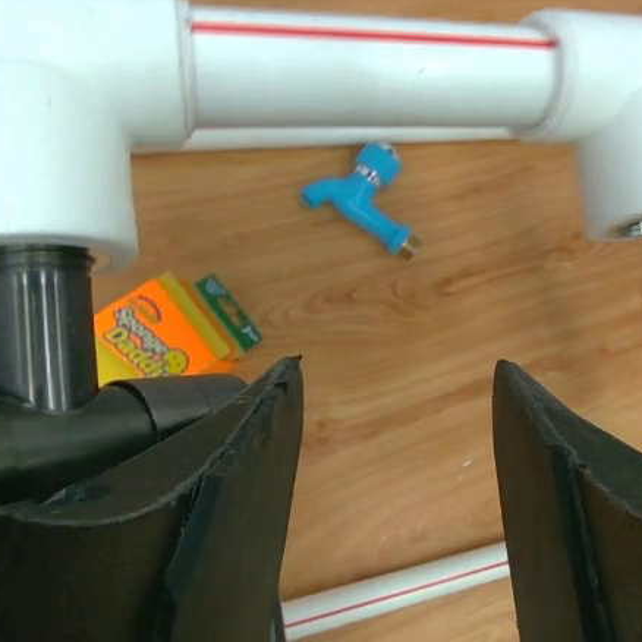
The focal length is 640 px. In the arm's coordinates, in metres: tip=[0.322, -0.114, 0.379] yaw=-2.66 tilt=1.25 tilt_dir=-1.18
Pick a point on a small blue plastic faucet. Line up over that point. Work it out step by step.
Small blue plastic faucet: pixel (351, 191)
Spot straight below the gripper: (267, 477)
Error right in the image ≈ 0.049 m
Error up in the image ≈ 0.234 m
Image right, in the arm's axes = (cos(yaw), sin(yaw)) = (cos(-2.66), sin(-2.66)) = (-0.886, -0.463)
Image up, in the arm's axes = (-sin(yaw), cos(yaw)) = (0.463, -0.886)
Move = error right · image right + error up · image up = 0.049 · (-0.886, -0.463) + 0.234 · (0.463, -0.886) = (0.065, -0.230) m
Target = tip + move = (0.322, -0.114) + (0.065, -0.230) = (0.387, -0.344) m
Distance to move = √(0.065² + (-0.230)²) = 0.239 m
Lined up before moving (within 0.02 m)? 0.239 ≥ 0.02, so no
